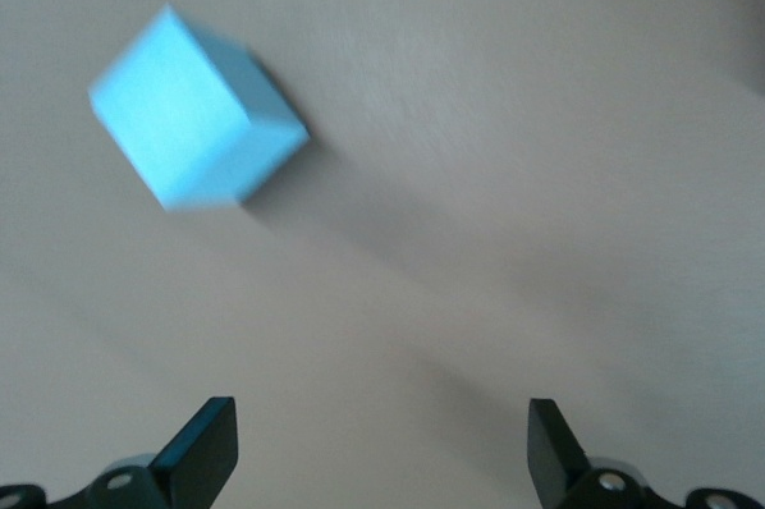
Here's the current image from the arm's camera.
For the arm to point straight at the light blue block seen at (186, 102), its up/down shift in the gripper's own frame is 11.7 centimeters up.
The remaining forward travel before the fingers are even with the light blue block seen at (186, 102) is 6.2 centimeters.
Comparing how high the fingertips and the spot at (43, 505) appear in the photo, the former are higher.
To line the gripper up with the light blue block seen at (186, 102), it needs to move 8.9 centimeters left.
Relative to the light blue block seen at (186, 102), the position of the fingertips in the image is lower.
